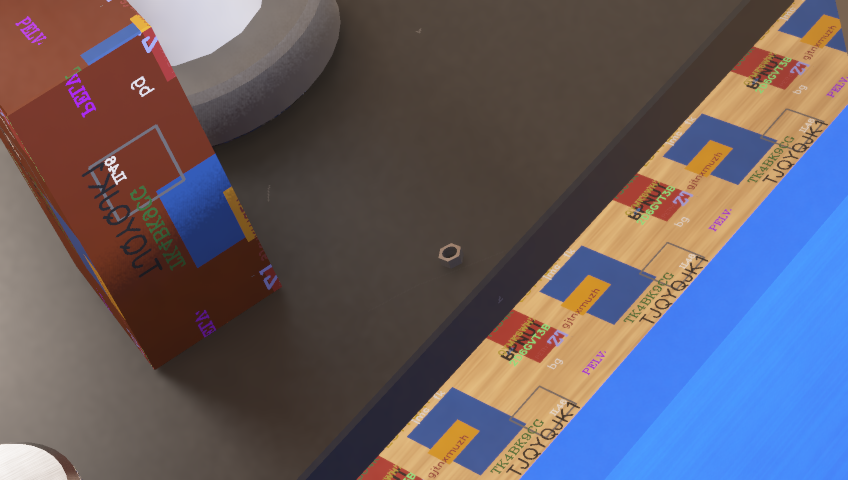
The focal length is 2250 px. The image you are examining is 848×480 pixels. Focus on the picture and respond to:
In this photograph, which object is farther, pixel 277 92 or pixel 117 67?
pixel 277 92

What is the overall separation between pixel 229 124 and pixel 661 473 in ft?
1.784

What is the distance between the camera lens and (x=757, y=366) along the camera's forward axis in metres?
0.604

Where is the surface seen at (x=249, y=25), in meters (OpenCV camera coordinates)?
(-0.086, -0.106, 1.106)

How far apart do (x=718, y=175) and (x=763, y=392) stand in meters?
1.419

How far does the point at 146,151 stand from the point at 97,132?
26 mm

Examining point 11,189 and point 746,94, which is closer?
point 11,189

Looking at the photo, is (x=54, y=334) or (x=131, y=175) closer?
(x=131, y=175)

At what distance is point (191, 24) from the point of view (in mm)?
1086

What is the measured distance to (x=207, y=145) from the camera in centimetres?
95.8

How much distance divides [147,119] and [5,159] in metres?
0.235

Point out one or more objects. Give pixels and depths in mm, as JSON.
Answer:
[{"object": "box", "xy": [126, 171], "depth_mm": 944}]

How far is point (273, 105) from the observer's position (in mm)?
1098

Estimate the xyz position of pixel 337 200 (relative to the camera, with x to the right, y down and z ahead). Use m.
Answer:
(-0.040, -0.018, 1.051)

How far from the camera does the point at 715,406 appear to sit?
59.4cm

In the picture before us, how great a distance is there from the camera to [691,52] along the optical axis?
1049 mm

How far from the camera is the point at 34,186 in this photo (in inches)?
39.42

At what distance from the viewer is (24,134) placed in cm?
90.9
